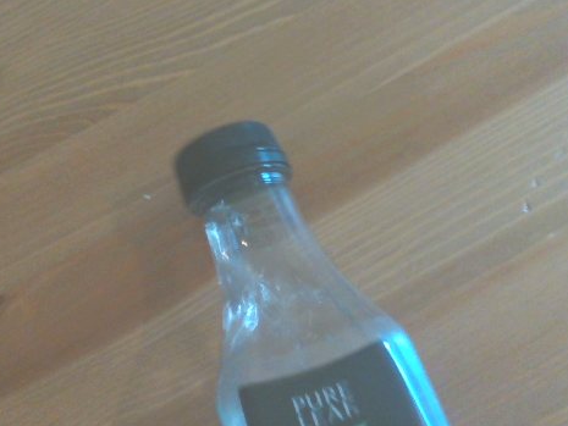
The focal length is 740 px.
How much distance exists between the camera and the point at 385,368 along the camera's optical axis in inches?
8.75

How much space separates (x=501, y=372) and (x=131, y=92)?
0.613 ft

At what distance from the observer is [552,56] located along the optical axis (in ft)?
1.03

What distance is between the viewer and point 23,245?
0.974ft

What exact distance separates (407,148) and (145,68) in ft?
0.38

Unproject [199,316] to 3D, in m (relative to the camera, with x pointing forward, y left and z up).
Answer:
(0.288, 0.033, -0.041)

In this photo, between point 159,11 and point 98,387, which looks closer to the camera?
point 98,387

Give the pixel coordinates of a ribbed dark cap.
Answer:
(231, 161)

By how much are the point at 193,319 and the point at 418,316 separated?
8.7 centimetres

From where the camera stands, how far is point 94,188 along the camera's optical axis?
30.3 centimetres

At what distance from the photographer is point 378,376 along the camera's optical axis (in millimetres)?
221

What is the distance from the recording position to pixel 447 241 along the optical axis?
0.967 feet

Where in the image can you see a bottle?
(321, 383)

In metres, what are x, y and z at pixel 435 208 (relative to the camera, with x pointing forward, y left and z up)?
(0.298, -0.060, 0.002)

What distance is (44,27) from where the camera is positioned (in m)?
0.32

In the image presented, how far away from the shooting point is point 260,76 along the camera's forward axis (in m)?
0.32

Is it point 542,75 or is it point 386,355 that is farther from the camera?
point 542,75

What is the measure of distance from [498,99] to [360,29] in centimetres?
6.4

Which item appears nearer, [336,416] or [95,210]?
[336,416]
